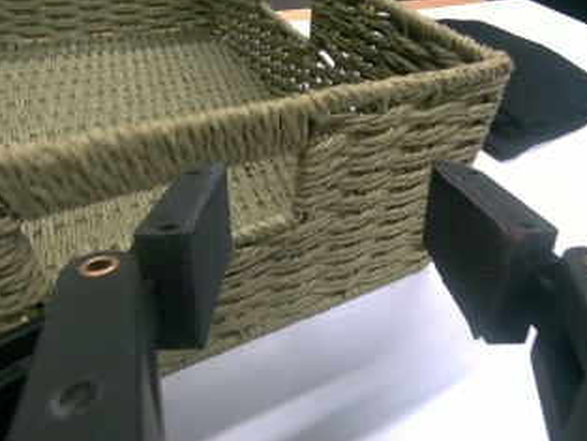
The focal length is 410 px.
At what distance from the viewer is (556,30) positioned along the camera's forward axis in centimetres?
56.0

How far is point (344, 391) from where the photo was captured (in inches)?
6.95

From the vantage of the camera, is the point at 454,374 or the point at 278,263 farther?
the point at 454,374

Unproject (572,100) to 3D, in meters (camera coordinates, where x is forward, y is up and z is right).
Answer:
(0.359, 0.109, 0.255)

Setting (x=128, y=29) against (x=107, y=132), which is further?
(x=128, y=29)

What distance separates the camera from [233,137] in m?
0.113

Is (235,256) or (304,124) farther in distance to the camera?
(235,256)

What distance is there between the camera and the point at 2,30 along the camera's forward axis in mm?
381

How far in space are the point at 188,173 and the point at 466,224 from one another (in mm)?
70

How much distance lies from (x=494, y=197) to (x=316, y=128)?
57 millimetres

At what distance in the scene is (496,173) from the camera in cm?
30.0

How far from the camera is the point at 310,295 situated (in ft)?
0.619

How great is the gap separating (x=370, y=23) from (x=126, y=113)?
0.661 feet

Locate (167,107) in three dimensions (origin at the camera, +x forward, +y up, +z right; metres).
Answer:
(0.328, 0.090, -0.100)

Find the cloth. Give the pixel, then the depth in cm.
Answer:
(546, 83), 37.4 cm

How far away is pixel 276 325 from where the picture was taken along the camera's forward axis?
0.191m

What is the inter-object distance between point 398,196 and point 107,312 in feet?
0.433

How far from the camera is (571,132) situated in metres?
0.354
